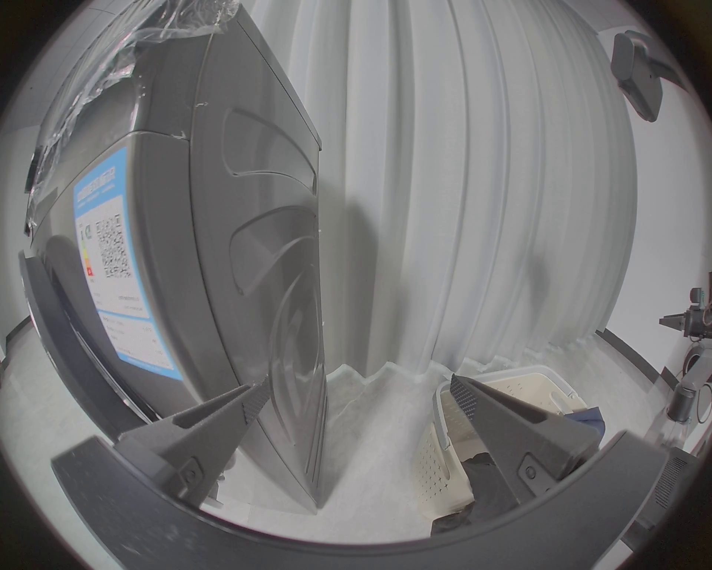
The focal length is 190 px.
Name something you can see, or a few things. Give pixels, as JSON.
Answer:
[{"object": "blue-edged label", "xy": [111, 260]}]

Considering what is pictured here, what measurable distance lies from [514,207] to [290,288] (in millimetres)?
832

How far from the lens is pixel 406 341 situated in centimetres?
77.5

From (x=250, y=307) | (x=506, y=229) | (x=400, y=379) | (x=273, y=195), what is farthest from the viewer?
(x=400, y=379)

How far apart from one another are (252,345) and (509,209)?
2.910 ft

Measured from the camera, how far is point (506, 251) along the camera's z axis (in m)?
0.647

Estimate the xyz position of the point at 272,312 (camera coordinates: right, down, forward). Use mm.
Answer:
(-80, 27, 178)

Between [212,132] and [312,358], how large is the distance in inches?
14.65

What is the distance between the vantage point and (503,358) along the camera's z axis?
84.3 cm

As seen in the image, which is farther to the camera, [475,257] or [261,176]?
[475,257]

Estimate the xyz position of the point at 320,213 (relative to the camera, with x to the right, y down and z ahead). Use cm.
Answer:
(-10.1, -20.6, 54.0)

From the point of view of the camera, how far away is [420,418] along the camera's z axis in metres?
0.606

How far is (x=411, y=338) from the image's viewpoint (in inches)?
29.84

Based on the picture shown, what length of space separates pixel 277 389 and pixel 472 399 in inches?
7.14

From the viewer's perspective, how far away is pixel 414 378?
2.600ft

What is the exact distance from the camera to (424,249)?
0.630 m

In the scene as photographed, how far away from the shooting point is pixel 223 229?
97mm
